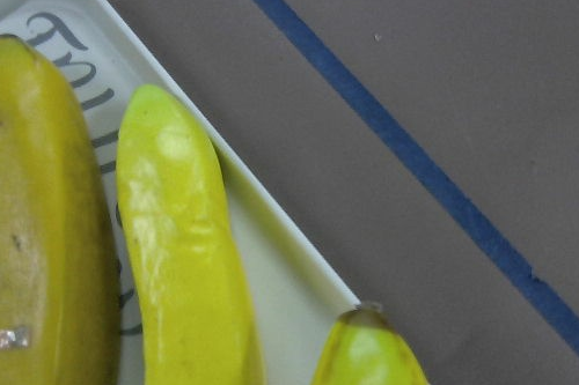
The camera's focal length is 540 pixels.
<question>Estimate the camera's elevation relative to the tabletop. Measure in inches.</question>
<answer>7.7in</answer>
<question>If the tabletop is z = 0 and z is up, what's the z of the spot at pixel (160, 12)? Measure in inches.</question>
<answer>0.0in</answer>
